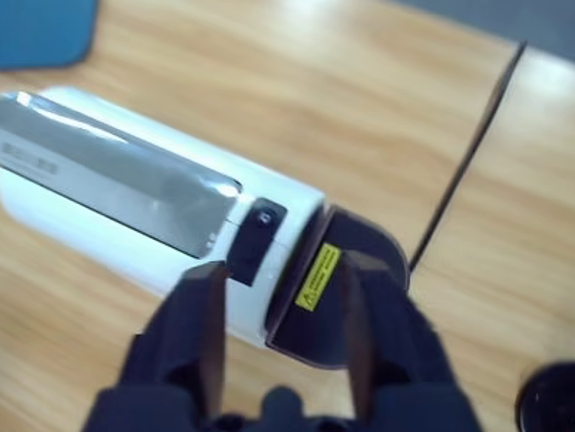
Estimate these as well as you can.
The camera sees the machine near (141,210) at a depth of 9.6 inches.
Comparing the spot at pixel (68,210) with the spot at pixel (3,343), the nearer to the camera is the spot at pixel (68,210).
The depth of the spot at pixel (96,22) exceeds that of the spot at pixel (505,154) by 3.9 inches.
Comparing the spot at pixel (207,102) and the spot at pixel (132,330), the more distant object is the spot at pixel (207,102).
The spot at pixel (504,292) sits 16.8 inches from the camera.
